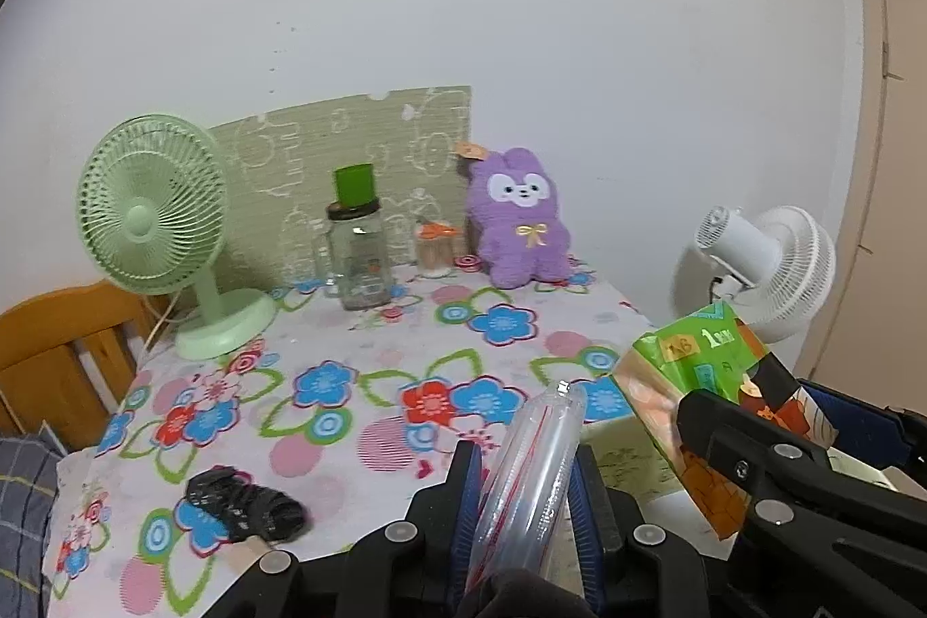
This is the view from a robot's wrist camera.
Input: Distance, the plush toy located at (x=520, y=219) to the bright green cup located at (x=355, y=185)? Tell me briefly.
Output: I'd say 23.1 centimetres.
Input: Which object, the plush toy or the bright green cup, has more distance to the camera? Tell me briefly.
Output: I think the plush toy.
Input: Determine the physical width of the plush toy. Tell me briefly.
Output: Maybe 12.8 centimetres.
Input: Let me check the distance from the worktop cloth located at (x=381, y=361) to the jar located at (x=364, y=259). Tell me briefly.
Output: 14.9 centimetres
